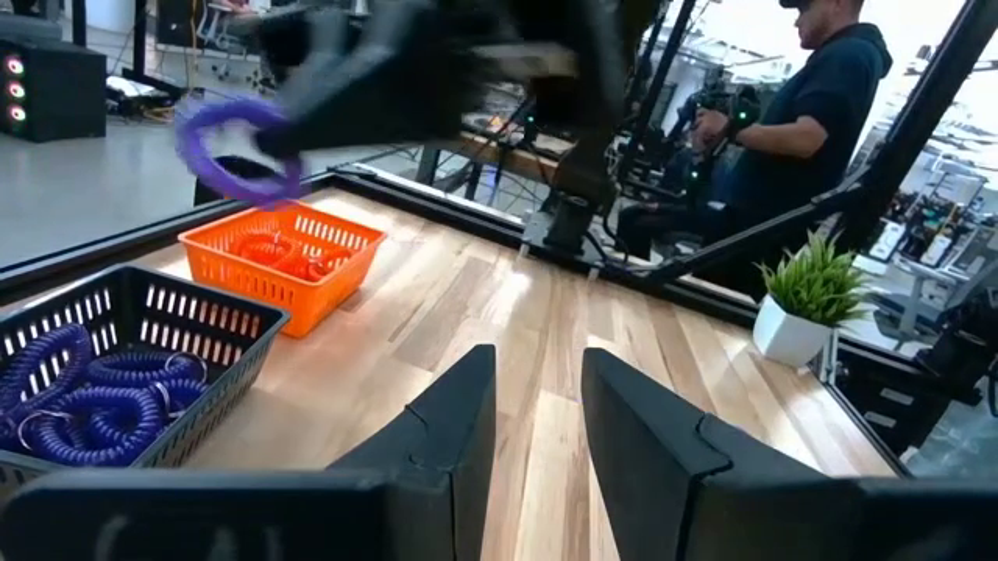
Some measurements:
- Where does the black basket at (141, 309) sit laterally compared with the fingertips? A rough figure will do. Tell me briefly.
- Estimate: 25 cm left.
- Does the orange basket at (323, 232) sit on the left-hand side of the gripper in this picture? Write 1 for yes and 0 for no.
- 1
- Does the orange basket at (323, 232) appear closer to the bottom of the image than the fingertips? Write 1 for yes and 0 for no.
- 0.
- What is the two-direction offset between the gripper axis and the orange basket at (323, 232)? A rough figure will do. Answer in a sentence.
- Shift 19 cm left and 7 cm down.
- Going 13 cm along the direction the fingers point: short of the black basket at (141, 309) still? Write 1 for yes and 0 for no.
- 1
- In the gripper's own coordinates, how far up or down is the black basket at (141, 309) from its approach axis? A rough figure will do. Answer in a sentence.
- Go 7 cm down.
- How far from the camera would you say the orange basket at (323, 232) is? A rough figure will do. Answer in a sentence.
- It's about 51 cm away.
